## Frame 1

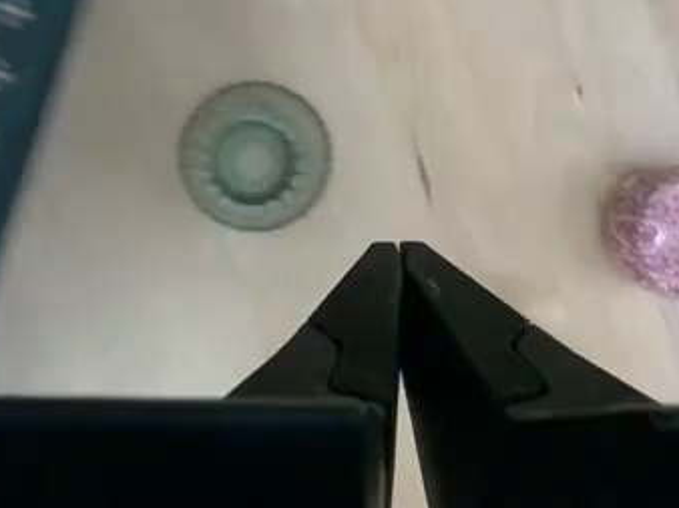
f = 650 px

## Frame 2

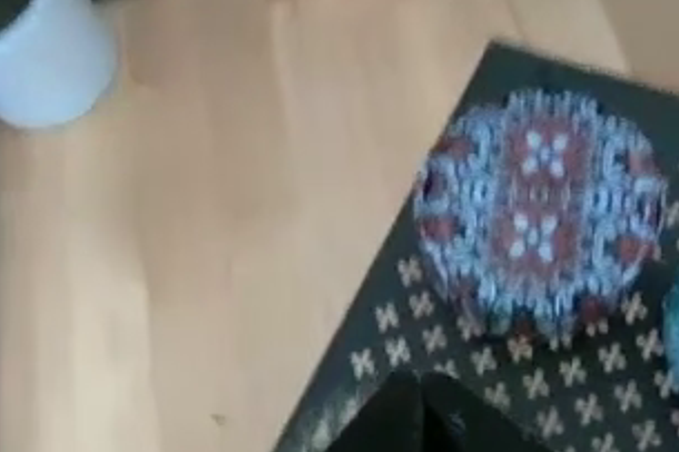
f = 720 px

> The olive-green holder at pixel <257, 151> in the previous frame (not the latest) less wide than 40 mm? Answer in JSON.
{"value": false}
